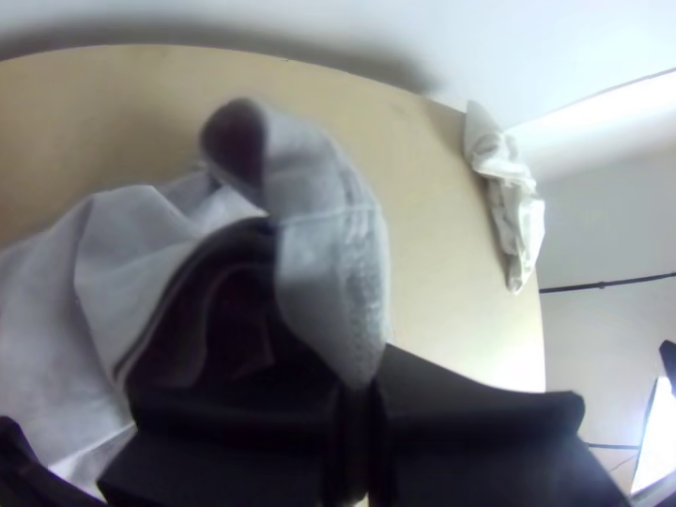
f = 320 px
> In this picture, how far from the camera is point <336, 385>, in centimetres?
6.6
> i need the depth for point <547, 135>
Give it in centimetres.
86.6
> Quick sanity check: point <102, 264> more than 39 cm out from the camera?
nope
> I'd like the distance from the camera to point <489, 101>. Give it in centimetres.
66.8
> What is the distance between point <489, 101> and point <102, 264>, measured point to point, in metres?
0.814
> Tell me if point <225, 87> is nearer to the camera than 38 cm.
yep
